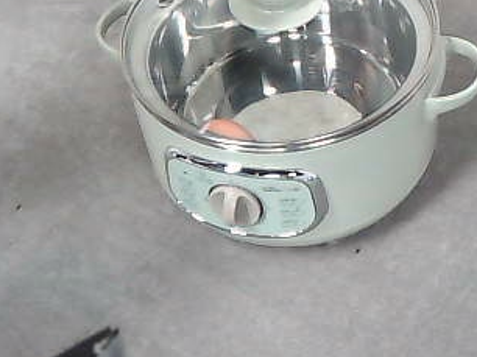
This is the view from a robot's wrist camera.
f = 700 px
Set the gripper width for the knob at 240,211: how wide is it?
~3.8 centimetres.
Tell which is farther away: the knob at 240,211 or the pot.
The pot.
